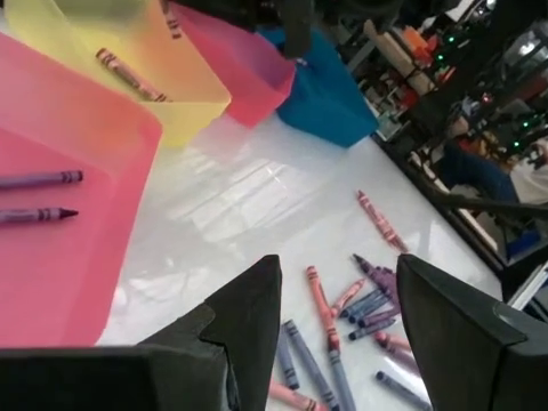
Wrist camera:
At what distance from the camera does the pink tray near (29, 119) appear in centimeters? A rough figure will do. Use a full sentence.
Answer:
In this image, the depth of the pink tray near (29, 119) is roughly 27 cm.
In the wrist camera image, what side-to-side and up-down translation aligns the tool tip with the pink tray near (29, 119) in centimeters? A rough figure will do. Use a full sentence.
Answer:
Relative to where the gripper currently aims, the pink tray near (29, 119) lies 21 cm to the left and 3 cm up.
left or right to line up w/ the dark blue crayon near (386, 380)? Use a full sentence.
Answer:
To bring the tool in line with the dark blue crayon near (386, 380), nudge it right.
In the hand cam, gripper up or down to aim squarely at the dark blue crayon near (386, 380)? Use a full sentence.
Answer:
In the camera picture, the jaws need to travel toward the dark blue crayon near (386, 380) by going down.
Does reaching the purple crayon near (41, 215) mean moving the hand left or right? Use a full sentence.
Answer:
Horizontally, the purple crayon near (41, 215) is offset from the gripper to the left.
